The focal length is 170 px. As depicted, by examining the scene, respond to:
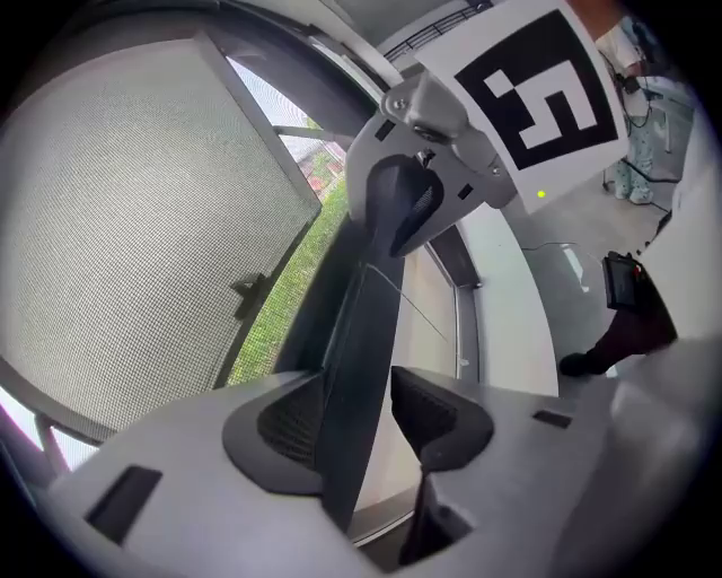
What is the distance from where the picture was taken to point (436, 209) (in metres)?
0.118

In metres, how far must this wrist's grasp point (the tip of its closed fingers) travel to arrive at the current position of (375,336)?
0.027

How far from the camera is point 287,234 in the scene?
0.475 meters

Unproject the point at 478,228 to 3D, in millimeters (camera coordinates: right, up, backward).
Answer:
(769, 373, -928)

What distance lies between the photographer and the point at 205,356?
271mm

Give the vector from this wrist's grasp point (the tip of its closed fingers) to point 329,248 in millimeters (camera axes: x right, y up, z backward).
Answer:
(-31, 84, -23)

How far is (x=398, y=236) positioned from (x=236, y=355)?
1.260 ft

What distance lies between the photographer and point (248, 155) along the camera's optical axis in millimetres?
356

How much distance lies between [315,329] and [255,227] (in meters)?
0.422

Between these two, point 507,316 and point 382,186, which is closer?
point 382,186

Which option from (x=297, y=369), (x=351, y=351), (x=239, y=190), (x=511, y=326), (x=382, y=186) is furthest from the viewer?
(x=511, y=326)

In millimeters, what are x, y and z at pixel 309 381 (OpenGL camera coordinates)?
(-22, -42, -69)

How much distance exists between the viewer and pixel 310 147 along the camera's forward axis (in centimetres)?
42.1

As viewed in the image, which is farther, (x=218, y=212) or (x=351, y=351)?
(x=218, y=212)

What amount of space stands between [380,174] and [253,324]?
38.2 centimetres

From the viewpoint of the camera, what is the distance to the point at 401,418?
75 millimetres

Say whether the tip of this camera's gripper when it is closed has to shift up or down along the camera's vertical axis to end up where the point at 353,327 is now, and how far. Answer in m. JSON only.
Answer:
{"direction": "up", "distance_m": 0.024}

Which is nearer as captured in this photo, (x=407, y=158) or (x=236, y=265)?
(x=407, y=158)

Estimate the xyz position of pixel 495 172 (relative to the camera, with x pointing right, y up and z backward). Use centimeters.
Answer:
(8.4, 7.0, -7.5)

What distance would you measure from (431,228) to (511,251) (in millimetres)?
955

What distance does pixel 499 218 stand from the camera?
869 millimetres

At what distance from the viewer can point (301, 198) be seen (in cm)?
53.4

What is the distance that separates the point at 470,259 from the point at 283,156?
2.624ft

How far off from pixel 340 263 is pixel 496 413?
0.129 metres

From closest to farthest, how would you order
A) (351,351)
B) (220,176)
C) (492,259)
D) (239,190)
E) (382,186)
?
(351,351) → (382,186) → (220,176) → (239,190) → (492,259)

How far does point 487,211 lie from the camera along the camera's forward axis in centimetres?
95.4

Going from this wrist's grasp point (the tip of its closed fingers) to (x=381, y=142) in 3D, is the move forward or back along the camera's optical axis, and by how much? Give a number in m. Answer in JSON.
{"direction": "back", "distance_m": 0.019}
